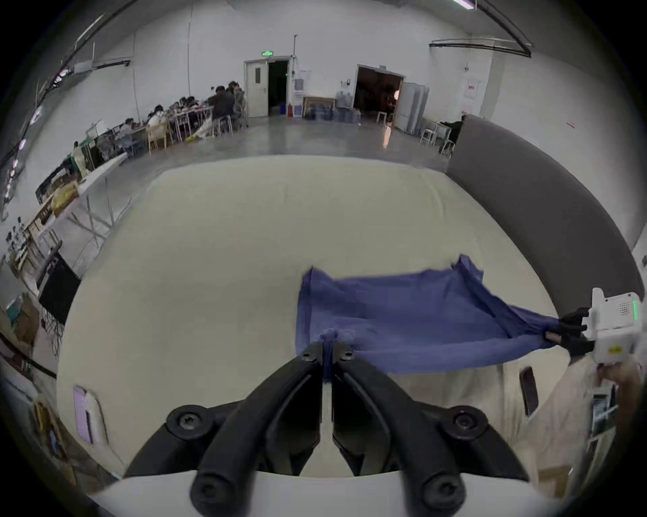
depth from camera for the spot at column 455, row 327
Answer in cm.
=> around 35.0 cm
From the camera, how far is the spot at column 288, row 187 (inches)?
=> around 28.5 in
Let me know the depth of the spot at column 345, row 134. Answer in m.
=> around 3.681 m
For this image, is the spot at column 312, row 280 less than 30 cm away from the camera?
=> no
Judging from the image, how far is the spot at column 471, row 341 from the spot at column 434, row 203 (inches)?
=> around 25.8 in
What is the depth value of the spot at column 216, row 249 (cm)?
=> around 48.0 cm
